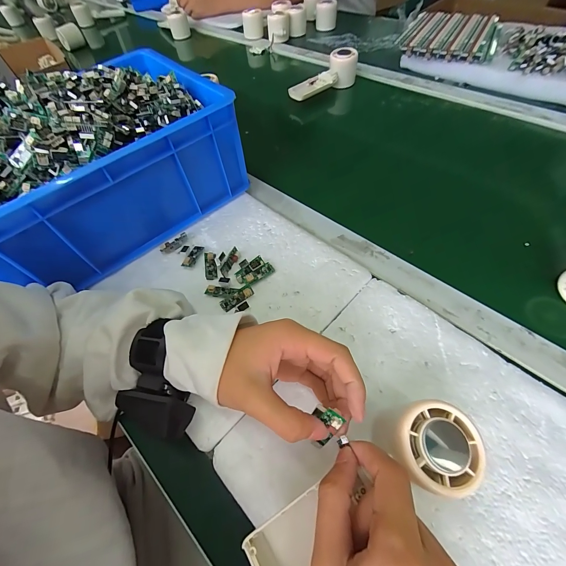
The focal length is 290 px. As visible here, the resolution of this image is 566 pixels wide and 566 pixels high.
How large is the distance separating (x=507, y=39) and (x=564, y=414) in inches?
27.49

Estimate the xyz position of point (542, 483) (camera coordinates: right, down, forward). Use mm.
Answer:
(196, 152, 223)

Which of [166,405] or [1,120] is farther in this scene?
[1,120]

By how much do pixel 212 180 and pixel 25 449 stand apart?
12.93 inches

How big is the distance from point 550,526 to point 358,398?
0.17 metres

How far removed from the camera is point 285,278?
335 millimetres

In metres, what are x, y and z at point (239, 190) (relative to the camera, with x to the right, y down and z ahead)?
(-0.064, -0.136, 0.417)

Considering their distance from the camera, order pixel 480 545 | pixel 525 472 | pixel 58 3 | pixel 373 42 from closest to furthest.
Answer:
pixel 480 545 → pixel 525 472 → pixel 373 42 → pixel 58 3

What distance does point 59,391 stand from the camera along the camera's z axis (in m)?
0.26

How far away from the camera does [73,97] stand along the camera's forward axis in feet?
0.95

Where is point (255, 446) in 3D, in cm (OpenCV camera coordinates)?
(-2.4, 14.1, 24.7)

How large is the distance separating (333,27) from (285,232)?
76.1cm

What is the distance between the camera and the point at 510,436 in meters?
0.24

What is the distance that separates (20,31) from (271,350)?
1.55m

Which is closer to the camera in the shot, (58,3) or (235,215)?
(235,215)

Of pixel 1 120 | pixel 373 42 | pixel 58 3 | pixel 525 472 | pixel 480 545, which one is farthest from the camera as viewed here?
pixel 58 3

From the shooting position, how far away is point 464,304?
1.036 feet

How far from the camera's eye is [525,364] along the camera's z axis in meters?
0.28

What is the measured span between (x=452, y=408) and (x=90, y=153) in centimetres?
38.9

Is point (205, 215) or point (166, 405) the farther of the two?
point (205, 215)

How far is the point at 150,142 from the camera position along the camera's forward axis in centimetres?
28.4

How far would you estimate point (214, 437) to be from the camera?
0.828 ft

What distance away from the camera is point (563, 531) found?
0.21 m
